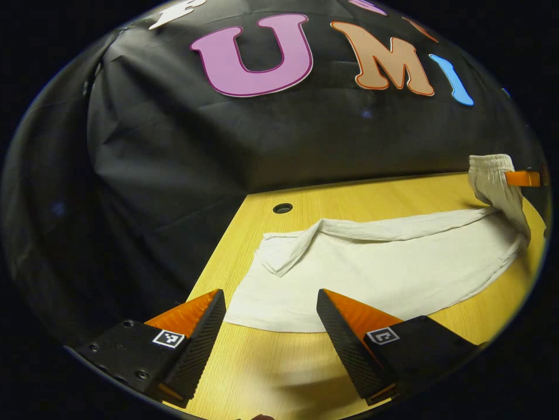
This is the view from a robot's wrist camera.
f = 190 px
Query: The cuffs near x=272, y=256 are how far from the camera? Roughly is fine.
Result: about 13 in
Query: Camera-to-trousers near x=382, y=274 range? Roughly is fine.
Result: about 9 in
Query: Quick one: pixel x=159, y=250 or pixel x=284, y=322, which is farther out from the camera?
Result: pixel x=159, y=250
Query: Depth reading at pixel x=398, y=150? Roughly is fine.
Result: about 18 in
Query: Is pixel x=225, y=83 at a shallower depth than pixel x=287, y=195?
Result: yes
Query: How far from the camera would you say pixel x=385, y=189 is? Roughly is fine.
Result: about 19 in
